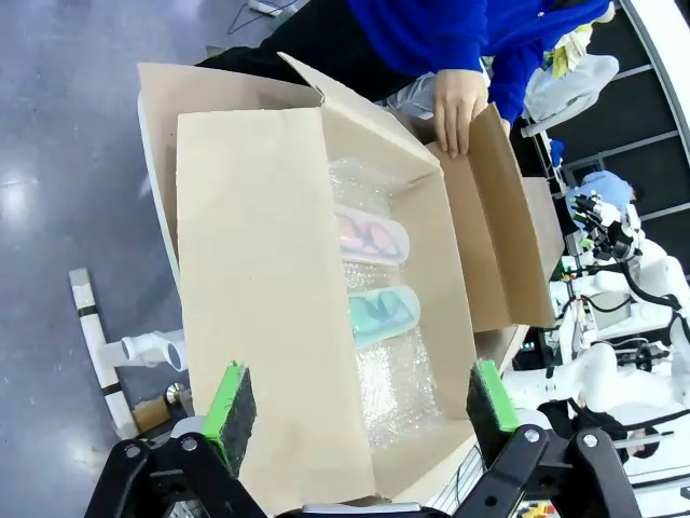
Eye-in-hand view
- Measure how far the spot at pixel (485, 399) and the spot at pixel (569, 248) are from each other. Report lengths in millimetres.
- 3845mm
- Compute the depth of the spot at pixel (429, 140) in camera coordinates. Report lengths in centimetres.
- 70.5cm
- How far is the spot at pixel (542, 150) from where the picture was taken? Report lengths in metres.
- 4.092m
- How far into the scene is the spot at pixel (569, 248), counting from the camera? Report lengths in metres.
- 3.320m
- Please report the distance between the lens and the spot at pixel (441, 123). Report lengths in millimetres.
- 571mm
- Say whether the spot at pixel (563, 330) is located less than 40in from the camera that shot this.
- No
